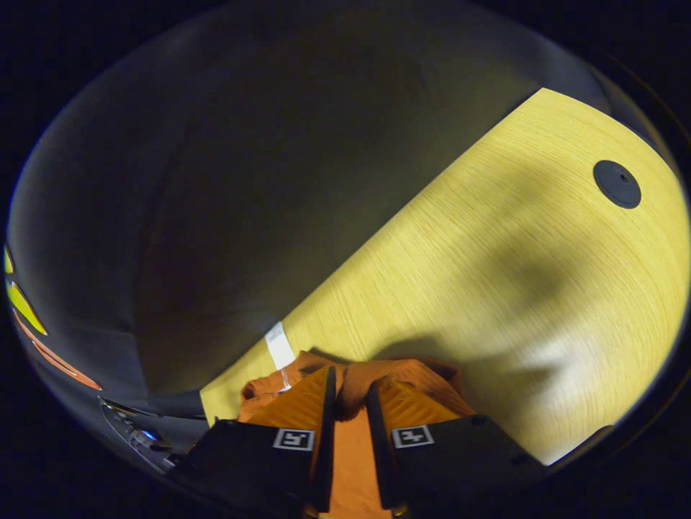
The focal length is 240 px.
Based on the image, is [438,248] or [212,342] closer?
[438,248]

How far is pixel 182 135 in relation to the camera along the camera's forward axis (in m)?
0.071

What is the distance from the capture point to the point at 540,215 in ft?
0.439

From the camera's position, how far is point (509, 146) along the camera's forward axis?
0.166 m

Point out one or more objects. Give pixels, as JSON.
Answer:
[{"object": "round dark cap", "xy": [615, 183]}]

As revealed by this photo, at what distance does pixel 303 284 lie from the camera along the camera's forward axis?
0.247 meters

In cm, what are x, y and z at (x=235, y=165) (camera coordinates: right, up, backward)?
(-5.7, 5.6, -10.2)

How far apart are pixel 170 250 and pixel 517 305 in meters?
0.237

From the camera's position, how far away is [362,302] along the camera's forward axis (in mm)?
228

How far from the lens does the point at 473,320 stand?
5.87 inches

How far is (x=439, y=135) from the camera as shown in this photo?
0.160 meters

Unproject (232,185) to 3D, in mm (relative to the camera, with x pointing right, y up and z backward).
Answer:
(-62, 46, -111)

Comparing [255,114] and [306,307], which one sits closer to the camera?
[255,114]

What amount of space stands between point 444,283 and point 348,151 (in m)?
0.136

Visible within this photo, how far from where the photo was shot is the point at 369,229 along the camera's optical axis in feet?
0.748

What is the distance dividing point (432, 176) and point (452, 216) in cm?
5.3

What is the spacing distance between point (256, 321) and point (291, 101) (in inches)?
10.02

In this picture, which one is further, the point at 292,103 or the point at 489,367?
the point at 489,367
